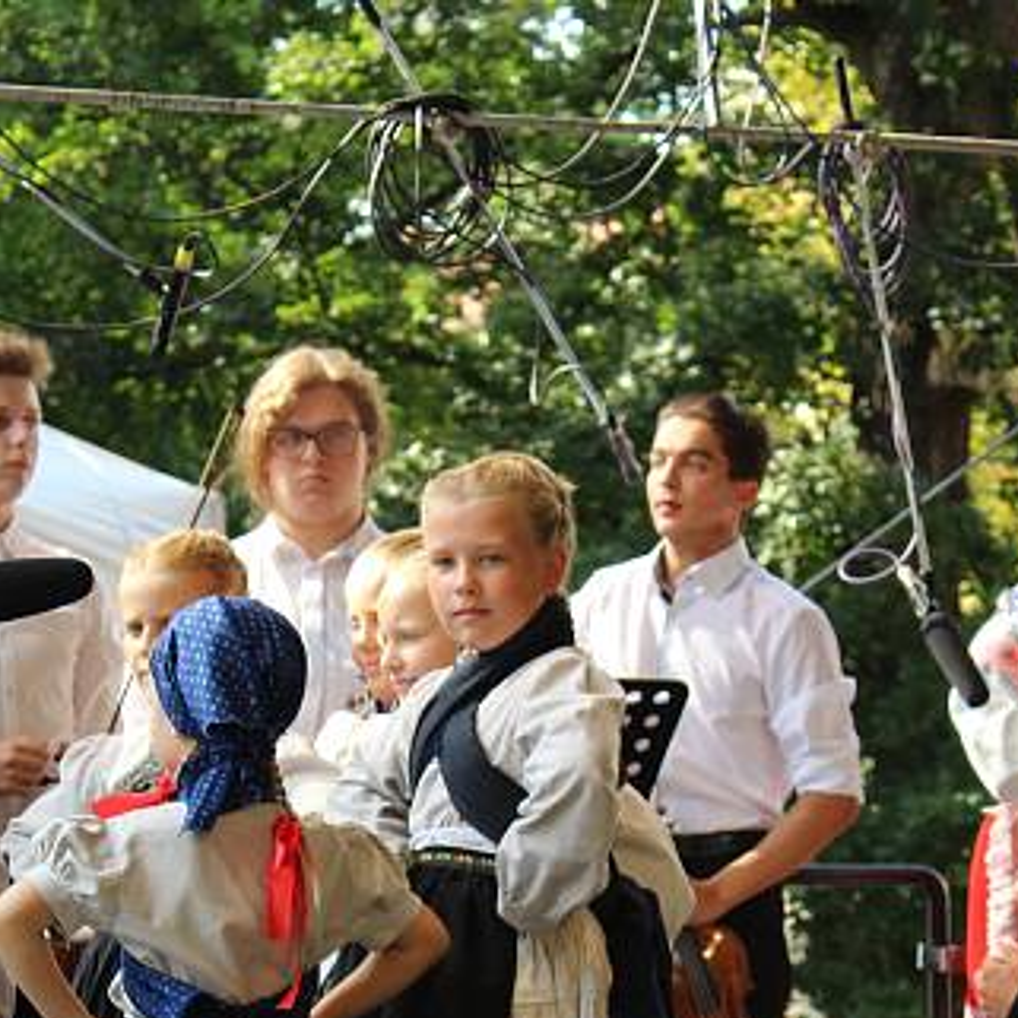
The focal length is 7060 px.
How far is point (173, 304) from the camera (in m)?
13.363
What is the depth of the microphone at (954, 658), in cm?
1219.6
